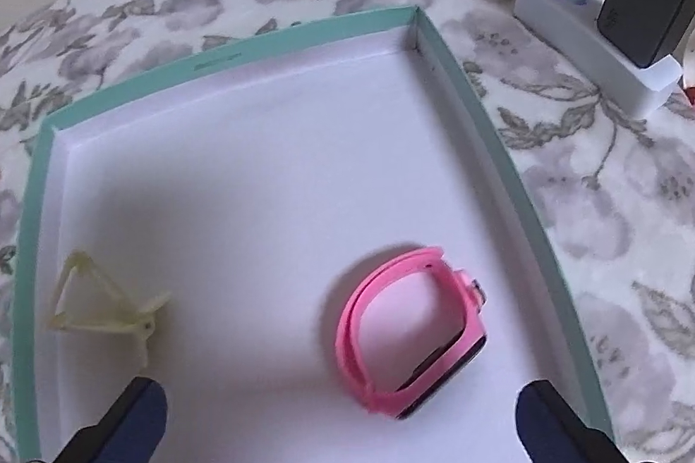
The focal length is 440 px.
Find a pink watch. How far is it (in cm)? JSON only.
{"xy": [449, 358], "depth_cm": 14.4}
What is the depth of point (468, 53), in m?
0.229
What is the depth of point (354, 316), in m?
0.159
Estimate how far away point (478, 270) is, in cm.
17.7
